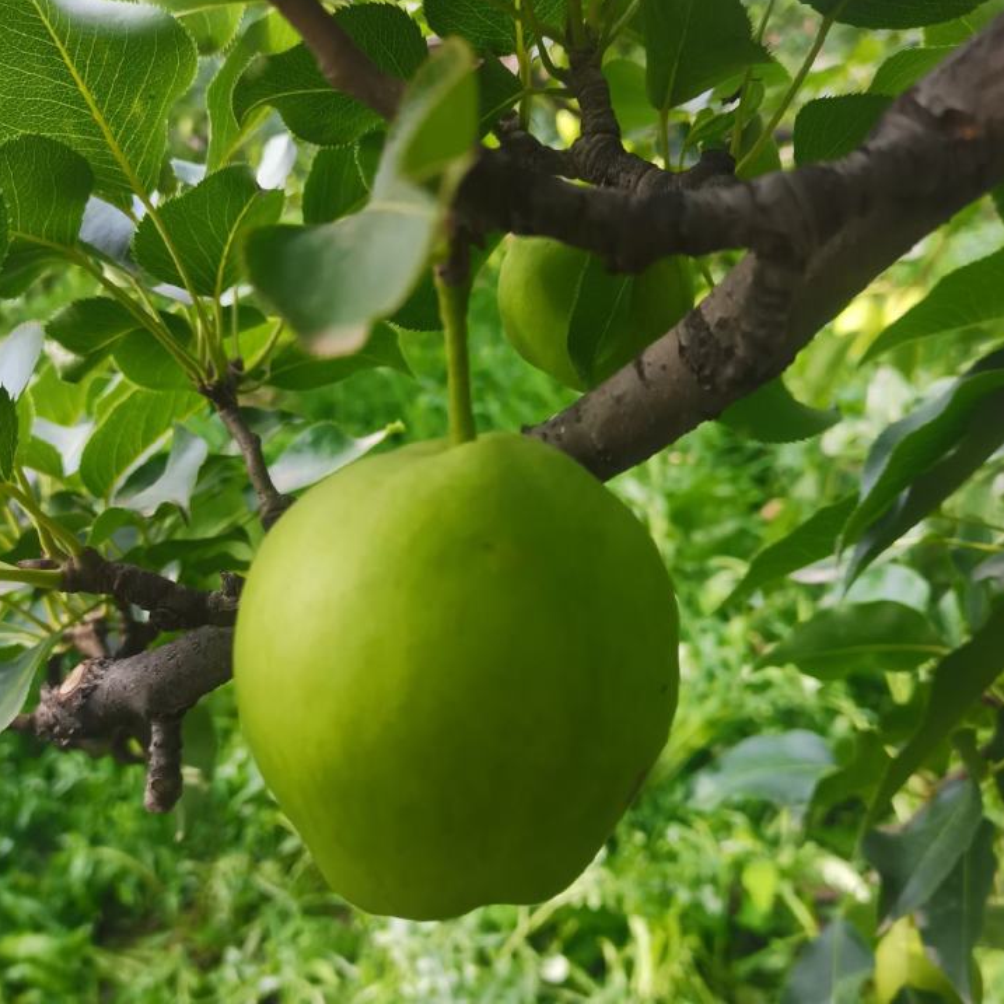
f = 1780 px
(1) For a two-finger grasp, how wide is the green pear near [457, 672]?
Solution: about 7.4 cm
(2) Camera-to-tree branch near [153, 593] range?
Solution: about 43.0 cm
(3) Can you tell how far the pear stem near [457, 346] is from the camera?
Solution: about 30.6 cm
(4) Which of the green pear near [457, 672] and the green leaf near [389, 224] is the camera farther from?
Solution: the green pear
